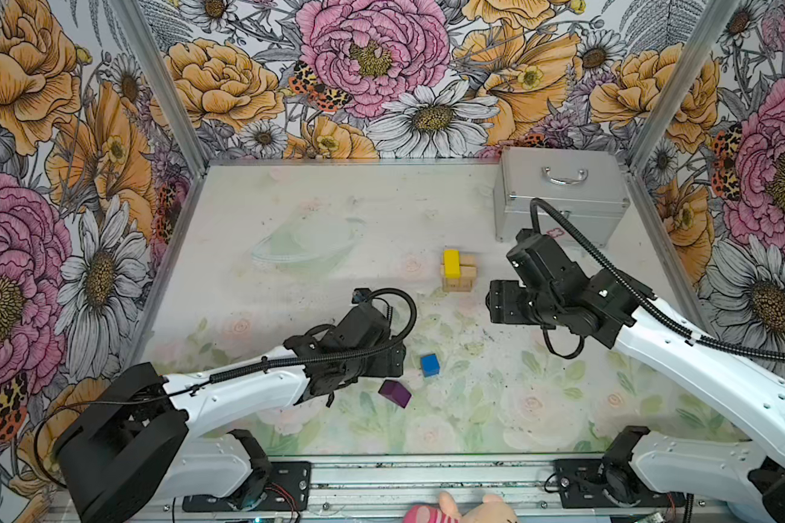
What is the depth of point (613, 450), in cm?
68.1
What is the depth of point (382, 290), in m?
0.79
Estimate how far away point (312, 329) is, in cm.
68.7
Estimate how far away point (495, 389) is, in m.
0.86
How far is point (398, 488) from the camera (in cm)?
76.6
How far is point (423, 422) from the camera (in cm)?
82.7
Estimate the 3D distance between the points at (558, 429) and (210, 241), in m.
0.83
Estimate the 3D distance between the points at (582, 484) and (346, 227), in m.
0.69
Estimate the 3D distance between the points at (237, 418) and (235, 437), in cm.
17.2
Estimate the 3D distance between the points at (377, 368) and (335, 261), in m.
0.33
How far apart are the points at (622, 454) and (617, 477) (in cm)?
3.6
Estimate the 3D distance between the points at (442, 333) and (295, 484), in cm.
37.1
